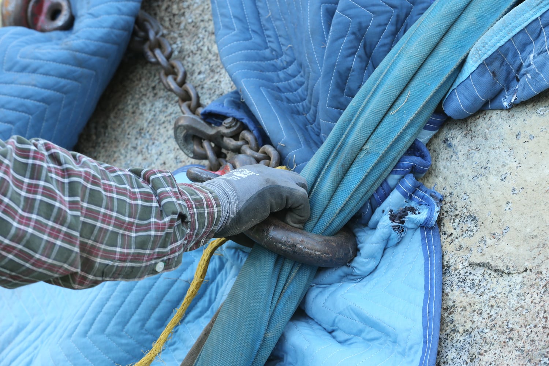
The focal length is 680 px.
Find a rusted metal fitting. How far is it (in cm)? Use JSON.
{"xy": [287, 233], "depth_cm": 89.4}
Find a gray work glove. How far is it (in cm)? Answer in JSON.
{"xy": [259, 197], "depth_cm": 86.6}
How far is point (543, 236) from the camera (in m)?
0.813
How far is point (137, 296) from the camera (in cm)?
102.8
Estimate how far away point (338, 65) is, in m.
0.992
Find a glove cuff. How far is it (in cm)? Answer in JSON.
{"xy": [223, 201], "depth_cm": 84.6}
